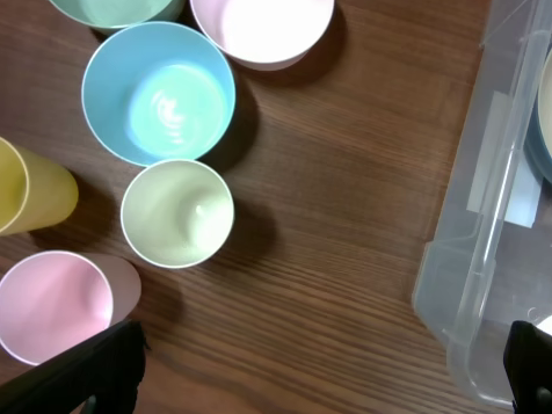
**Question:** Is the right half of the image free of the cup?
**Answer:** yes

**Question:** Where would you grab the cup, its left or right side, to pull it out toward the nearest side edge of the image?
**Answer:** left

